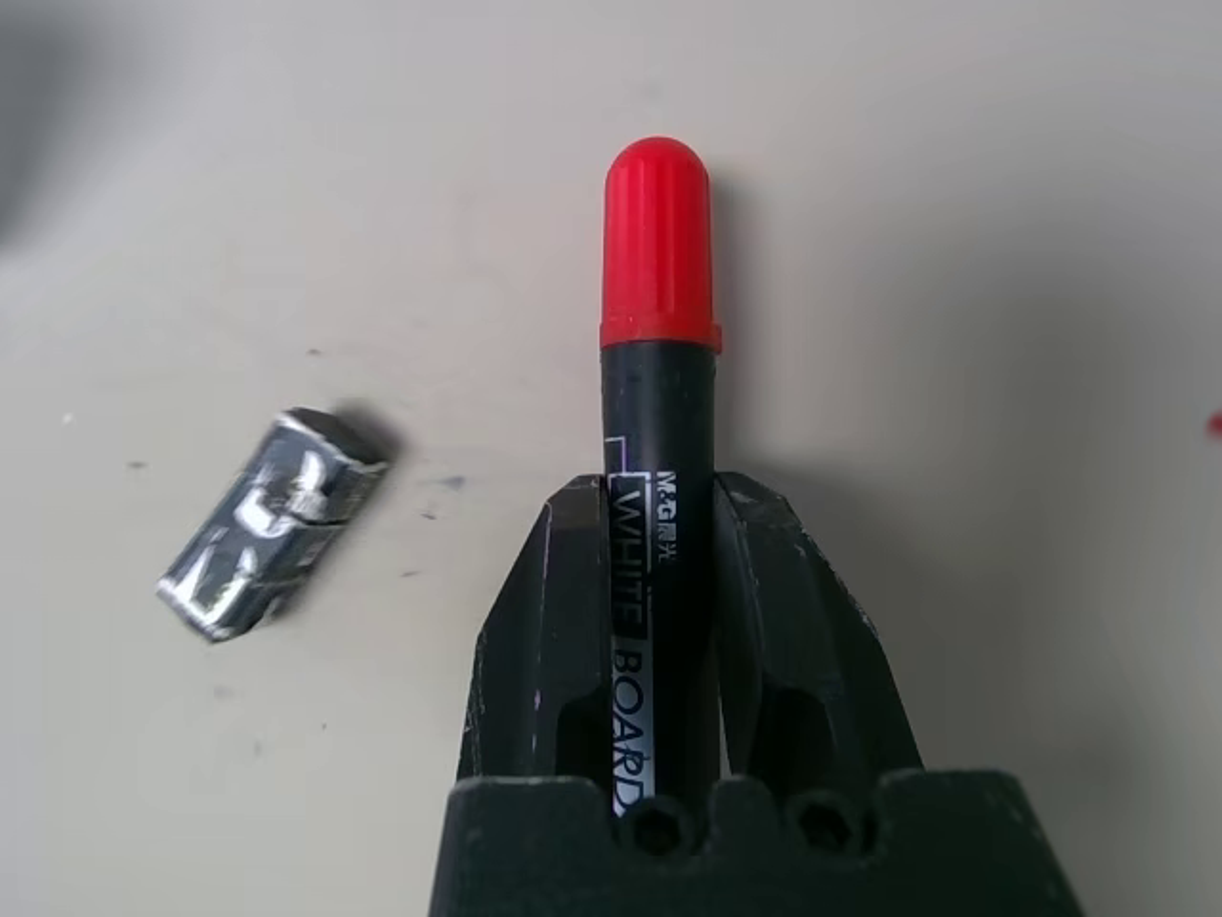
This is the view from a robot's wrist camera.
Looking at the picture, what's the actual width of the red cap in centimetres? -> approximately 1.7 centimeters
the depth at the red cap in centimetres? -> approximately 11.6 centimeters
